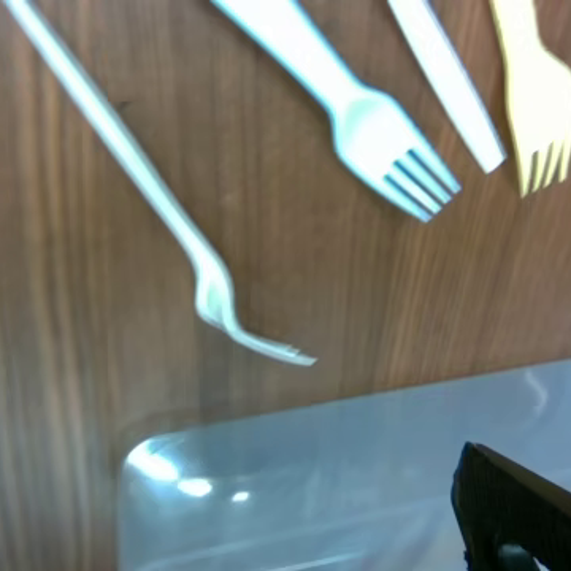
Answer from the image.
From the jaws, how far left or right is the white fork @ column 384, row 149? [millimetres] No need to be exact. right: 65
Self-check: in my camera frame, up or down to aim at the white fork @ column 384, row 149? up
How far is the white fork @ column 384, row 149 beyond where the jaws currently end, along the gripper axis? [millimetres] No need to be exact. 122
